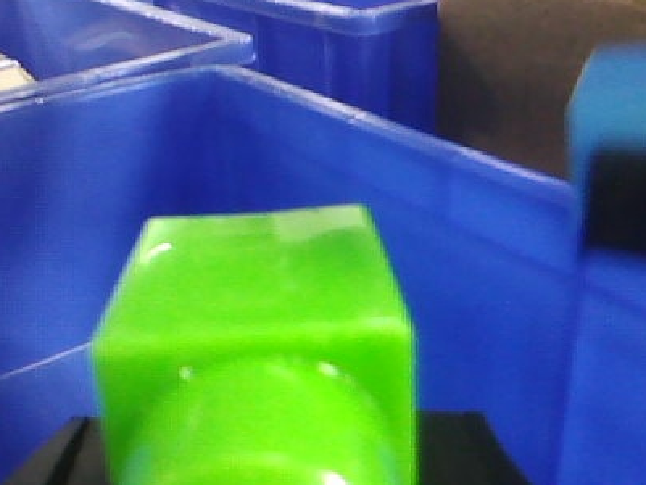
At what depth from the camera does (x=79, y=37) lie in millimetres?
704

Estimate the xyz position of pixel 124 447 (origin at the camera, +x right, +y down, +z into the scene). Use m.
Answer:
(-0.022, 0.023, 0.088)

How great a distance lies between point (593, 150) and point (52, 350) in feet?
1.281

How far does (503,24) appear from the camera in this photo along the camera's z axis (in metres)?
0.536

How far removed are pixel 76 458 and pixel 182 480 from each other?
0.106 feet

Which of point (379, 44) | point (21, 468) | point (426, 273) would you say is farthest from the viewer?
point (379, 44)

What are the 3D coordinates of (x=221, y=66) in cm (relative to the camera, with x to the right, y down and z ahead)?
(-6.4, -11.1, 49.5)

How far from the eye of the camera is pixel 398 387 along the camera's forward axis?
0.089 metres

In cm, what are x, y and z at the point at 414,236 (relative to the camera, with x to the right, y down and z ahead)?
(4.0, -0.3, 35.2)

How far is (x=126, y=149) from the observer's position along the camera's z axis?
46.9 cm

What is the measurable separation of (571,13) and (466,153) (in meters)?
0.218

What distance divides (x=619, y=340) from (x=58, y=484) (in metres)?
0.230

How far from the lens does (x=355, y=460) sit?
0.078 metres

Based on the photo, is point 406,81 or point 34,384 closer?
point 34,384

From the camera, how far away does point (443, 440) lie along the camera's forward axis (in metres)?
0.100

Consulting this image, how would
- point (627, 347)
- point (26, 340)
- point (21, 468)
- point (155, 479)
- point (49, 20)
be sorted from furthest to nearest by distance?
point (49, 20) > point (26, 340) > point (627, 347) > point (21, 468) > point (155, 479)

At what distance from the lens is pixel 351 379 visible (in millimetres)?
88

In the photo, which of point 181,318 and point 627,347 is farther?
point 627,347

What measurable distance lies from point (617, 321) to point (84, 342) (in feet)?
1.137

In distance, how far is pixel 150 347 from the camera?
0.279 feet

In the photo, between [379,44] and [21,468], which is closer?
[21,468]

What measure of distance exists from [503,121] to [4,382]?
36.4 cm

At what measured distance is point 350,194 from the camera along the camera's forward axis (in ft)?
1.265
